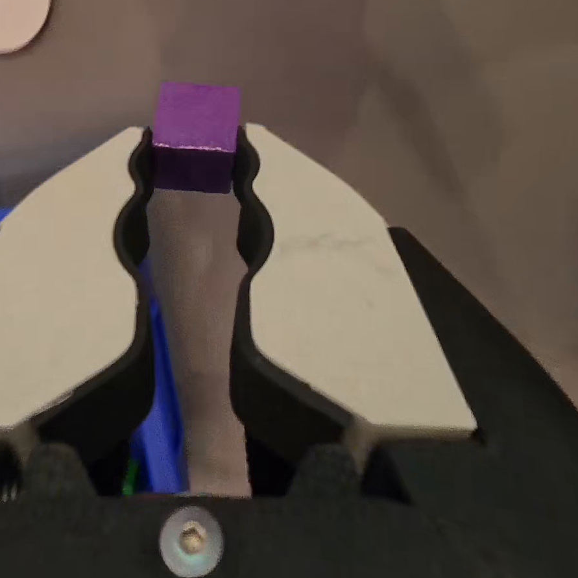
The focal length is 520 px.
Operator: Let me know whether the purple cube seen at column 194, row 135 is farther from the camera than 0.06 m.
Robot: yes
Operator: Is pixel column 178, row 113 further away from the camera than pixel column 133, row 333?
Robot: yes
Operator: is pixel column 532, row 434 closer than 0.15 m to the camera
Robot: yes
